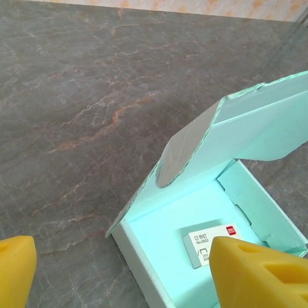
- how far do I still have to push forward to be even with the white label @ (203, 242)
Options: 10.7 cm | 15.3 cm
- 10.7 cm
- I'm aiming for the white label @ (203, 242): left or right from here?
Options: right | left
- right
